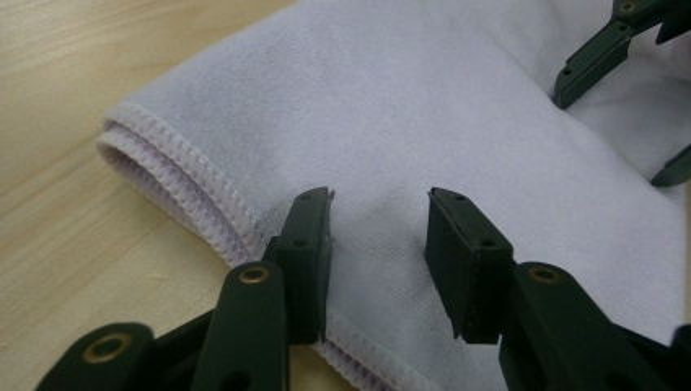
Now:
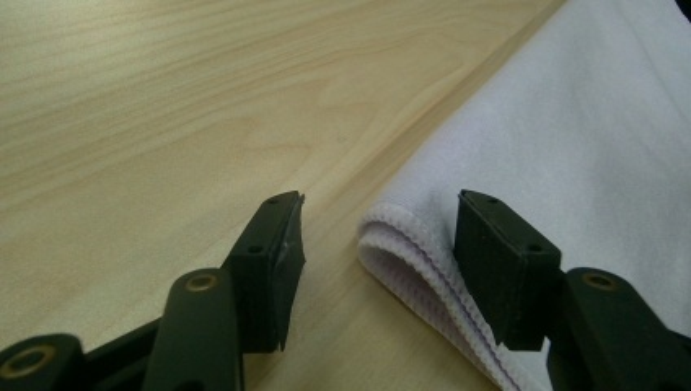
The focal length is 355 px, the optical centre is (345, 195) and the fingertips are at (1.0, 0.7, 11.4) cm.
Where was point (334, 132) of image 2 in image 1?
[201, 50]
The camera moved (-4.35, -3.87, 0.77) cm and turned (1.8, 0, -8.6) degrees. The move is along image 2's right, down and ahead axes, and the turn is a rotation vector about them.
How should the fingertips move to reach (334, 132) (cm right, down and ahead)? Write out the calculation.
Match in image 1: (201, 50)
Lens distortion: small
With the camera's turn undone = (201, 50) rotated by (-1.8, 0, 8.6) degrees = (225, 43)
Parallax in x = 225 − 334 = -109 px
Pixels from centre = 225 − 345 = -120 px
Depth = (focal length × move right − pixels from centre × move ahead) ÷ parallax = (355 × (-4.35) − (-120) × 0.77) ÷ (-109) = (-1544.25 − (-92.4)) ÷ (-109) = -1451.85 ÷ (-109) = 13.3 cm
Right of the camera = (x − centre x) × depth ÷ focal length = (334 − 345) × 13.3 ÷ 355 = -0.4 cm
Down from the camera = (y − centre y) × depth ÷ focal length = (132 − 195) × 13.3 ÷ 355 = -2.4 cm
Offset = (right, down, depth) − fingertips = (-0.4, -2.4, 13.3) − (1.0, 0.7, 11.4) = (-1.4, -3.1, 1.9) cm
Between the fingers? no
